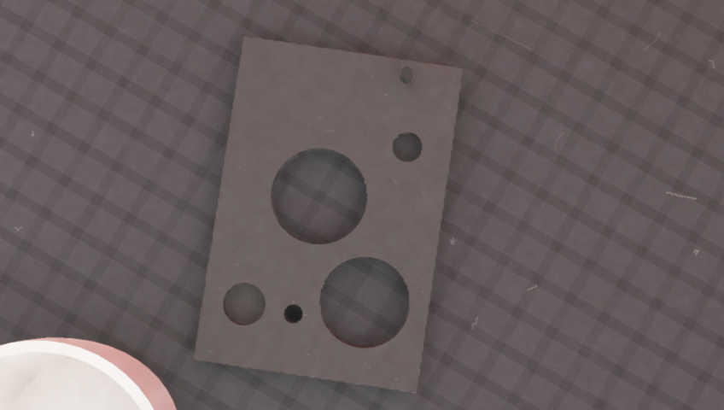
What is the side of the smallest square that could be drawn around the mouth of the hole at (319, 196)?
2 inches

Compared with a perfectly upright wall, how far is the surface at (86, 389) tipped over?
90 deg

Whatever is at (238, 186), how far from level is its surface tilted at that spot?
0 deg

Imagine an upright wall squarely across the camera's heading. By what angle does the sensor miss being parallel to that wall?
87 deg

